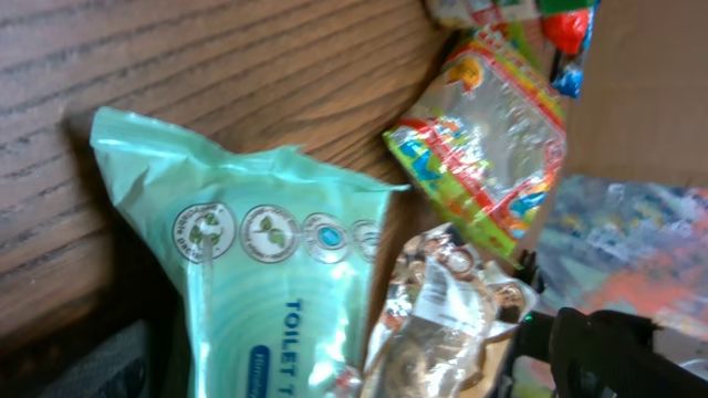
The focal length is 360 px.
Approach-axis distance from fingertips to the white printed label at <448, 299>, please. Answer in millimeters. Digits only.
105
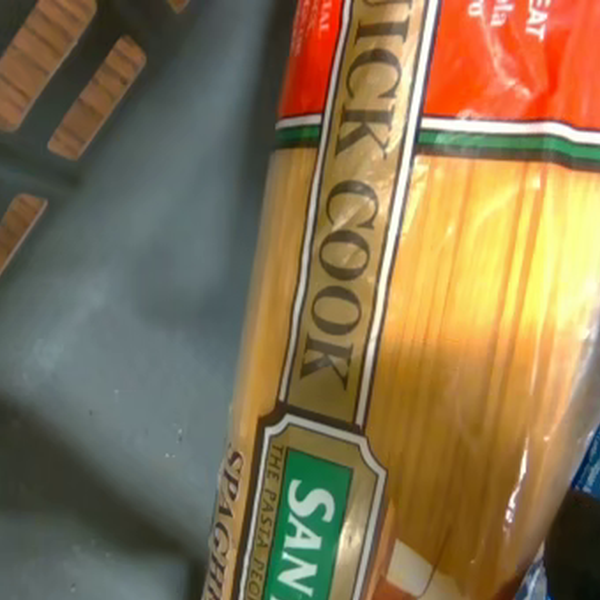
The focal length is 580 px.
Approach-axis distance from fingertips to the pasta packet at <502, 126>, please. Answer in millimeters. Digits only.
12
